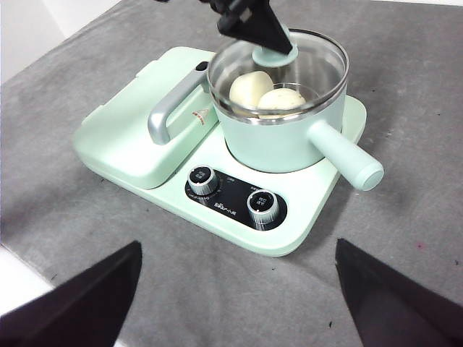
If the gripper were directly over the knob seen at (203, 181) but should be over the pot handle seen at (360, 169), which way should it shift to correct the error, left or right?
A: right B: left
A

If the pot handle were slid sideways to the nearer side edge of the photo, which edge would it reach, left or right?
A: right B: left
A

